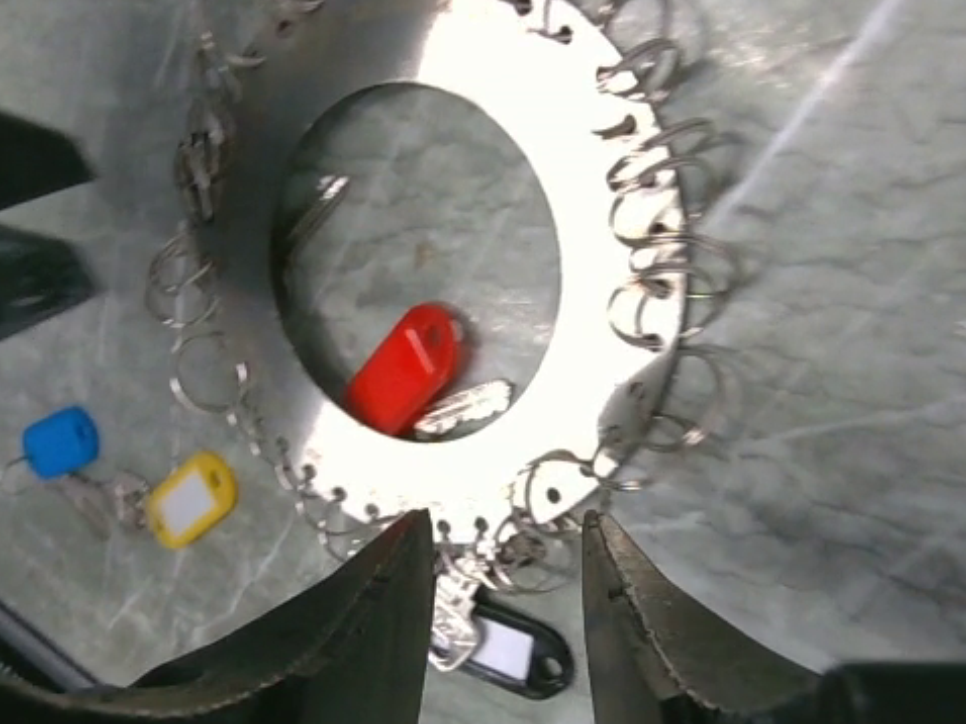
Q1. If the gripper moved a little to the right in this view, would it get closer to the yellow-tagged key near x=197, y=496?
A1. no

Q2. In pixel coordinates where y counts downward from the top row, which of the yellow-tagged key near x=197, y=496 or the red key near x=417, y=363 has the smaller y value?
A2. the red key

Q3. If you number the objects in this photo along a horizontal line so that the yellow-tagged key near x=197, y=496 gets a larger number than the red key near x=417, y=363, do you start counting from the left or right?
A3. right

Q4. Turn this photo 90° to the right: does the red key near x=417, y=363 end up above or below the blue key near x=61, y=443?
A4. below

Q5. In a camera coordinate system whose z axis points into the scene, would the red key near x=417, y=363 sit at a lower z than the blue key near x=61, y=443?
A5. yes

Q6. In image coordinates where y increases downward, which object has the smaller y value: the red key near x=417, y=363 or the yellow-tagged key near x=197, y=496?
A6. the red key

